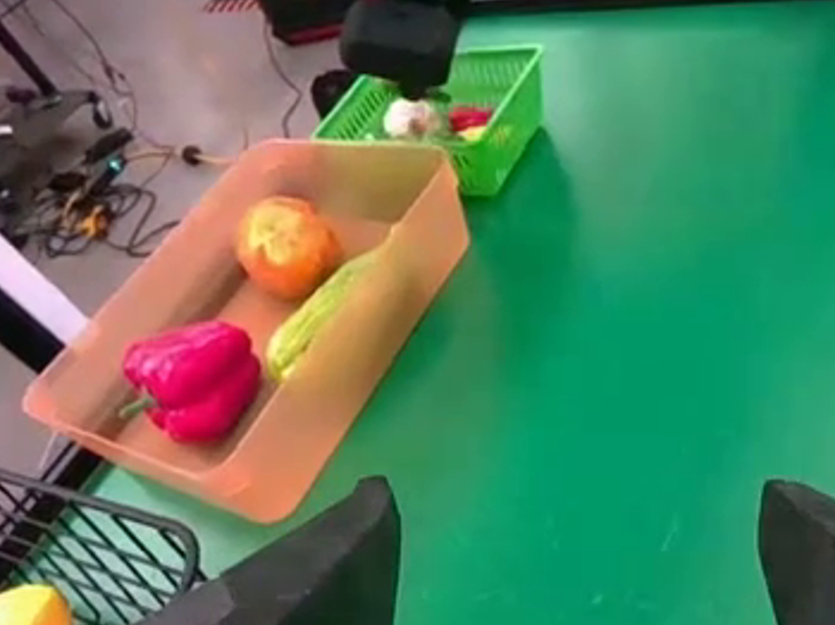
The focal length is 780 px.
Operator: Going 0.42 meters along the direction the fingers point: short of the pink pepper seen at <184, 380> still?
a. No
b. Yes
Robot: a.
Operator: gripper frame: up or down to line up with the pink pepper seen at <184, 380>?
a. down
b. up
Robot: a.
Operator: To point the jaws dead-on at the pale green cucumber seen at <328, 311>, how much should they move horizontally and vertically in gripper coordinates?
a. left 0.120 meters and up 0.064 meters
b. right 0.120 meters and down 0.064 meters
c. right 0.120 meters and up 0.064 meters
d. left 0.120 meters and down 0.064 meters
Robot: d.
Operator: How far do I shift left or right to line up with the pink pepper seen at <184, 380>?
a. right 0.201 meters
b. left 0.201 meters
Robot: b.
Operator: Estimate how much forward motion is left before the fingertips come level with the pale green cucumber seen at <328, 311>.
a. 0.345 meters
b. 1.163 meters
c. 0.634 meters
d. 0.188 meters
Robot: a.
